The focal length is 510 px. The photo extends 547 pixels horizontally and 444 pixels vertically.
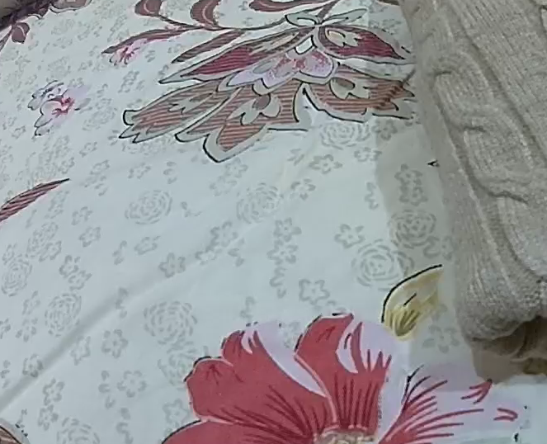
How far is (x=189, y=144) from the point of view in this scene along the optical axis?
0.164 m

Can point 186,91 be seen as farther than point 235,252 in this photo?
Yes

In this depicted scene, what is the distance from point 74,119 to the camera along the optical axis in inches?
7.59

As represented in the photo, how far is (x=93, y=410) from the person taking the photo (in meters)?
0.119

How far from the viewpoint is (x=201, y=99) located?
177mm

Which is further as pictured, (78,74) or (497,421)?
(78,74)

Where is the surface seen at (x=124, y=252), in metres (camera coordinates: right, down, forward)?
(-0.044, 0.007, 0.144)

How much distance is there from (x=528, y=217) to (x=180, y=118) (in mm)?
125

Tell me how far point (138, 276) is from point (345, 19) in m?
0.126

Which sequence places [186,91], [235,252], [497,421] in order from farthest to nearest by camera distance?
[186,91]
[235,252]
[497,421]

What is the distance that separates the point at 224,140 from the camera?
160mm

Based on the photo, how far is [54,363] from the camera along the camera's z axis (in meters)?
0.130

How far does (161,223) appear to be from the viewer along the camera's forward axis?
0.480 feet

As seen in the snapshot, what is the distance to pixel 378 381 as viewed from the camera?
0.347 feet

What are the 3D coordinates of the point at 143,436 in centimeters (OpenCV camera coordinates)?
(-3.3, 4.8, 11.1)

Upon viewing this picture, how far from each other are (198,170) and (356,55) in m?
0.069

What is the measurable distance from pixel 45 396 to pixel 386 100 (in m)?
0.133

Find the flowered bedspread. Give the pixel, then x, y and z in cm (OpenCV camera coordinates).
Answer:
[206,237], at (-1.8, 0.4, 13.9)
